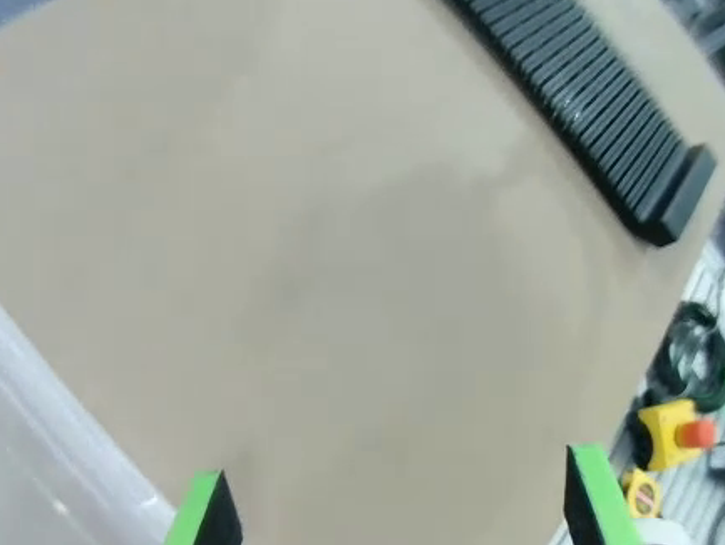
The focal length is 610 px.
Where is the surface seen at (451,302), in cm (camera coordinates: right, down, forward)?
(7.0, 2.4, 47.8)

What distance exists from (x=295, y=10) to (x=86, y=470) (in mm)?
398

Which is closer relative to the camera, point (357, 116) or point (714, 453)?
point (357, 116)

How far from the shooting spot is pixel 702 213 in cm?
67.3

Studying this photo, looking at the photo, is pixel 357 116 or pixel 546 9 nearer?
pixel 357 116

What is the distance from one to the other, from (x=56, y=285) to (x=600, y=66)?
1.932ft

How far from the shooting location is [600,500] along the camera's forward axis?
11.9 centimetres

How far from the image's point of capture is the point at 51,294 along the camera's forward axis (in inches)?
13.89

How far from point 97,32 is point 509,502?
0.488 metres

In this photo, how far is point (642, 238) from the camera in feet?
1.948

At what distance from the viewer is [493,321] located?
0.490 metres

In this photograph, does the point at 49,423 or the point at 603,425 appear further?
the point at 603,425

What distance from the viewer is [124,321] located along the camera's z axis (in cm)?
36.9

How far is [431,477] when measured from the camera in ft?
1.406

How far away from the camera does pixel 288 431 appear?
394 millimetres

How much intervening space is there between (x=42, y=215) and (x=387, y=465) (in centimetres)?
29.3

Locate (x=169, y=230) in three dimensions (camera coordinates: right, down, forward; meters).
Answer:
(-0.131, -0.029, 0.398)

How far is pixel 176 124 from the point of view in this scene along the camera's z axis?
1.379 feet

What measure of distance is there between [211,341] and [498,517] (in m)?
0.257

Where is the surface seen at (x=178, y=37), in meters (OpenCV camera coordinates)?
(-0.145, -0.184, 0.439)

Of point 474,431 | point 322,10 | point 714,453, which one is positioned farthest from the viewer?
point 714,453

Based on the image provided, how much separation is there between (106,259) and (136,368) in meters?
0.074

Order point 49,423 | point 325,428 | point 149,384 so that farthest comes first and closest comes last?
1. point 325,428
2. point 149,384
3. point 49,423
